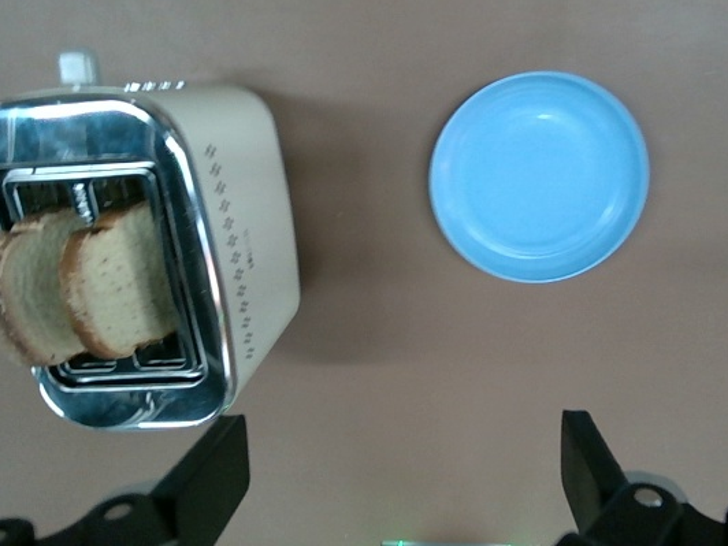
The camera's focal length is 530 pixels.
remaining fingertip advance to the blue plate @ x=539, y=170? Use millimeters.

Along where the gripper points, the separation between its tips and the blue plate @ x=539, y=170 is 346 millimeters.

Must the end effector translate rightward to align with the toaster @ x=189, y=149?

No.

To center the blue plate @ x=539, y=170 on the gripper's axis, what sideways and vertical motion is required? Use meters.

The alignment correction needed for the blue plate @ x=539, y=170 in the gripper frame is 0.10 meters right and 0.08 meters up.

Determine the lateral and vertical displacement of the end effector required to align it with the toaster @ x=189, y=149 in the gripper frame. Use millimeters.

Aligning the claw with the toaster @ x=189, y=149 in the gripper's frame takes 156 millimeters left and 94 millimeters up.

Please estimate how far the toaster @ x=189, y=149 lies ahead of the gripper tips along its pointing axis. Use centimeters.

The along-axis distance from the fingertips to the toaster @ x=189, y=149 works out to 19 centimeters.

